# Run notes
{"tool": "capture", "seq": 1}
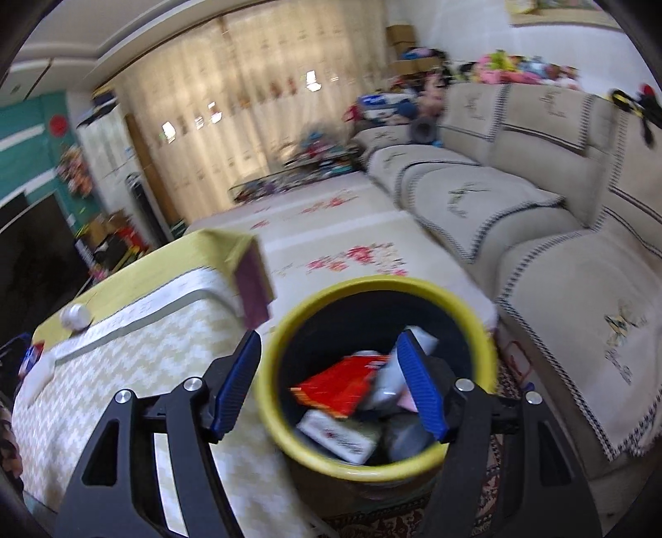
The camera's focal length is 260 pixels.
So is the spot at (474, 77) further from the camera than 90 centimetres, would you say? Yes.
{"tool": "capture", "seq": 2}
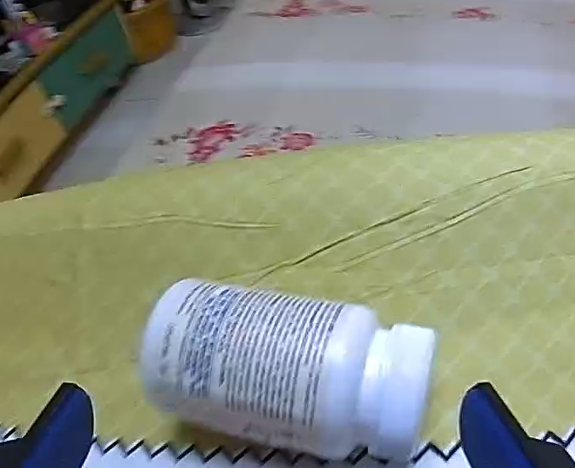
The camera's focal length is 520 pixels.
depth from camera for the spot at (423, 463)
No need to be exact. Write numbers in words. Fifteen centimetres.
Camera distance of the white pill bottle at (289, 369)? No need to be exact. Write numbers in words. Fourteen centimetres.
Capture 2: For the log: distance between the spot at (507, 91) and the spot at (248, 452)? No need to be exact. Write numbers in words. One hundred nineteen centimetres.
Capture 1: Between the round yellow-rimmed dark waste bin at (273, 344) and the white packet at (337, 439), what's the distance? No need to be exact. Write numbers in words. Twelve centimetres.
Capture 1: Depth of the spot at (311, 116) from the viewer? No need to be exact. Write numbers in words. Two hundred thirty-three centimetres.
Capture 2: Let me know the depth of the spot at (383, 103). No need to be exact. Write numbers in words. One hundred twenty centimetres.
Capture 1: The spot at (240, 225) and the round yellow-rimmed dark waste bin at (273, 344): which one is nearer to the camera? The round yellow-rimmed dark waste bin at (273, 344).
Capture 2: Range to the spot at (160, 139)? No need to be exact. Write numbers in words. One hundred twenty-nine centimetres.
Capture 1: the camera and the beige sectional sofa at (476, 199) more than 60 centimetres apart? Yes.
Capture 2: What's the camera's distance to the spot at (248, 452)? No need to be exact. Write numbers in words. Sixteen centimetres.
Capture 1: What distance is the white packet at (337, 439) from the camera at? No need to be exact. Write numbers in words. Twenty-one centimetres.
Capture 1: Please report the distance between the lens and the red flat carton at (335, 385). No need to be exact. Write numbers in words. Twenty-six centimetres.
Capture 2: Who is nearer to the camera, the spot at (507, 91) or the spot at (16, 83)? The spot at (507, 91).
